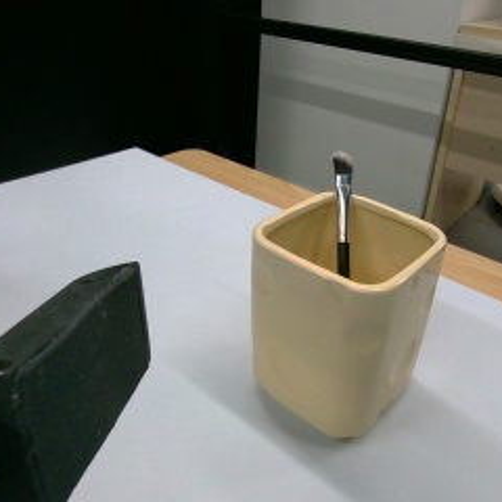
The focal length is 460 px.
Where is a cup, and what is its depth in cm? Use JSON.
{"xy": [337, 325], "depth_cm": 20.4}
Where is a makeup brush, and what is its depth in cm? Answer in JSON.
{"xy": [341, 157], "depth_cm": 26.7}
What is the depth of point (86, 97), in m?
1.380
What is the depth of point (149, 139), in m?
1.586
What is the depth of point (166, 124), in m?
1.610
